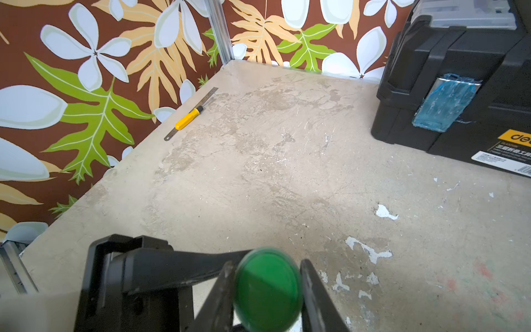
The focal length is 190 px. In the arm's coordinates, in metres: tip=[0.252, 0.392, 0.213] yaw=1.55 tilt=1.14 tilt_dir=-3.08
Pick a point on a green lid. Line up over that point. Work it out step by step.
Green lid: at (268, 296)
Going straight down, the gripper lands at: (265, 272)
Offset right in the image ≈ 0.003 m
Offset up in the image ≈ -0.011 m
Image right, in the arm's axes = (cos(yaw), sin(yaw)) = (cos(1.55), sin(1.55)) = (0.021, 1.000)
Image up, in the arm's axes = (-sin(yaw), cos(yaw)) = (-1.000, 0.021)
Move = offset right * image right + offset up * image up = 0.003 * (0.021, 1.000) + (-0.011) * (-1.000, 0.021) = (0.011, 0.003) m
Goal = tip + move = (0.252, 0.392) + (0.011, 0.003) = (0.263, 0.395) m
Distance to move = sqrt(0.011^2 + 0.003^2) = 0.011 m
Lined up already (within 0.02 m)? 0.011 < 0.02, so yes
